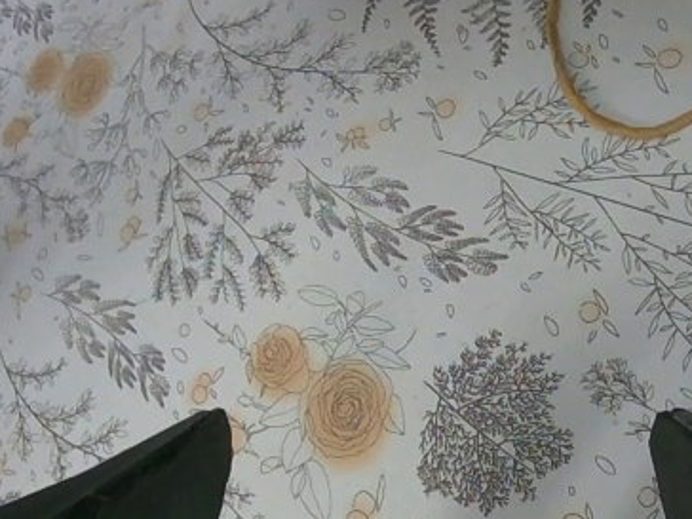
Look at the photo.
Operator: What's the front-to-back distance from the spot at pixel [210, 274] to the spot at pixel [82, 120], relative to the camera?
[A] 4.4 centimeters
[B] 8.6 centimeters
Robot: B
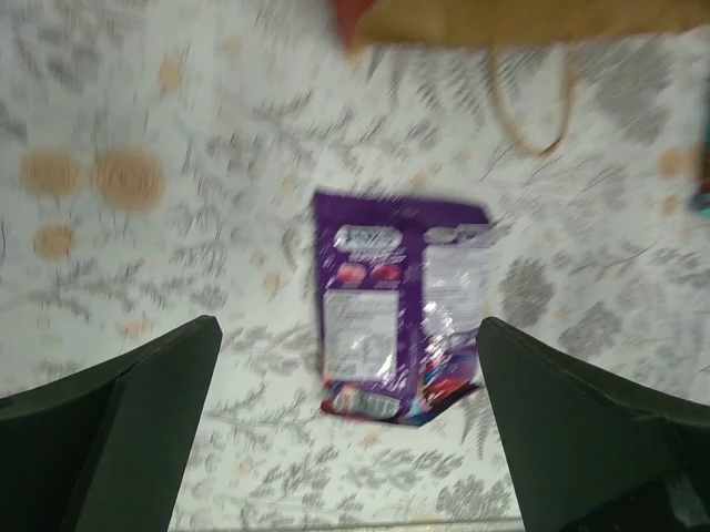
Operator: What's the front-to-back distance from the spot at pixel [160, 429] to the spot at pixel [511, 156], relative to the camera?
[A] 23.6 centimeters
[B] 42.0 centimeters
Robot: A
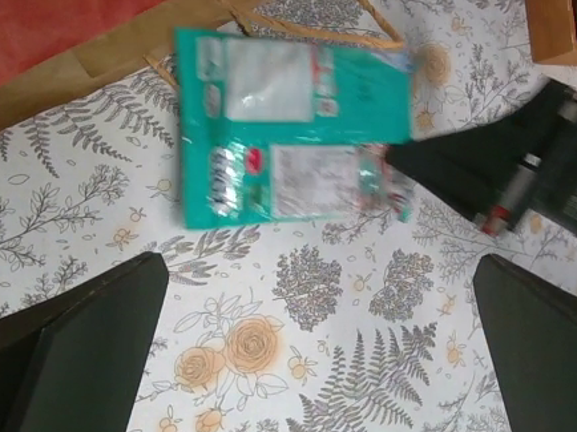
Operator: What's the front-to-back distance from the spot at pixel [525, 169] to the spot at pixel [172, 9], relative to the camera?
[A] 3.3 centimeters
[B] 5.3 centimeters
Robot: B
